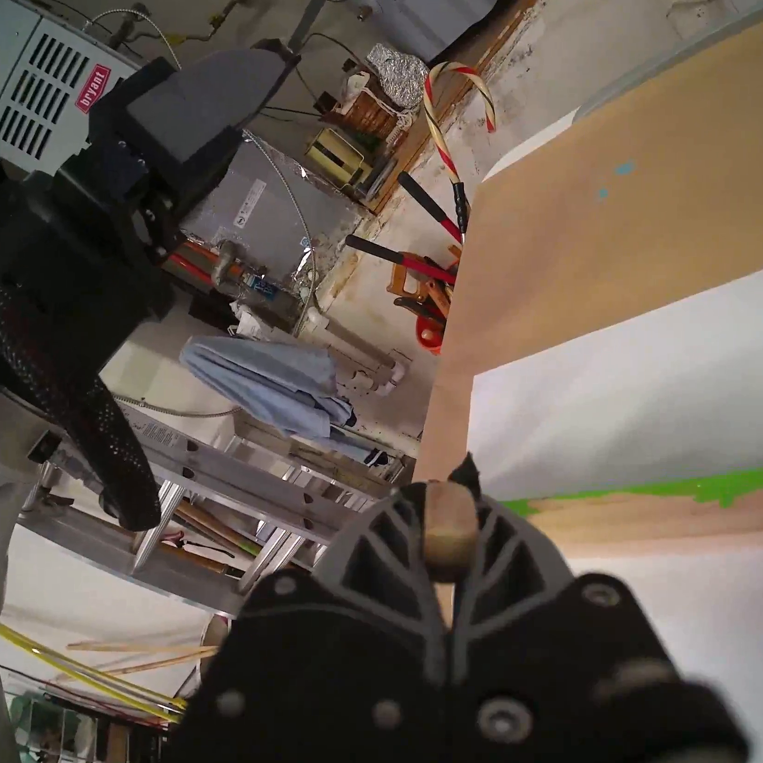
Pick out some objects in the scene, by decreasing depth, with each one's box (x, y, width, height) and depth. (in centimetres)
crumpled aluminum foil: [367, 43, 61, 68], 138.9 cm
blue cloth: [320, 429, 67, 37], 115.6 cm
blue cloth: [180, 336, 173, 104], 107.6 cm
red handled tool: [397, 171, 66, 72], 100.9 cm

